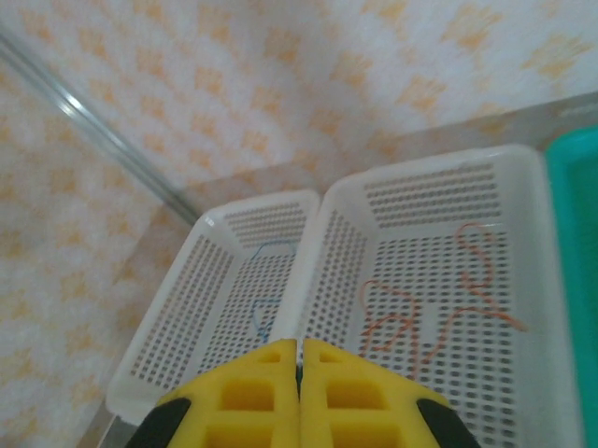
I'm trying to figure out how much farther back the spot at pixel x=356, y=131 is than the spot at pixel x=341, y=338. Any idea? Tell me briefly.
The spot at pixel x=356, y=131 is 8.3 cm farther back.
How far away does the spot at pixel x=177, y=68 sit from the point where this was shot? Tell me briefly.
About 54.8 cm from the camera.
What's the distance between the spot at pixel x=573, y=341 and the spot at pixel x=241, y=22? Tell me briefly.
That's roughly 47.8 cm.
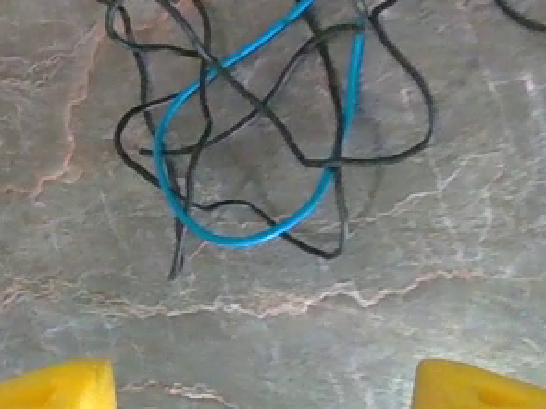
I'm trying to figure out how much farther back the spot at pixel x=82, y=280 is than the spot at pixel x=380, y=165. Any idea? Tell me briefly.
The spot at pixel x=82, y=280 is 4.9 cm farther back.
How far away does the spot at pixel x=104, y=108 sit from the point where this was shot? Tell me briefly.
About 20.0 cm from the camera.
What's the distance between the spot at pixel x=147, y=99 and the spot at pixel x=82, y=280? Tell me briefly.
That's roughly 6.1 cm.
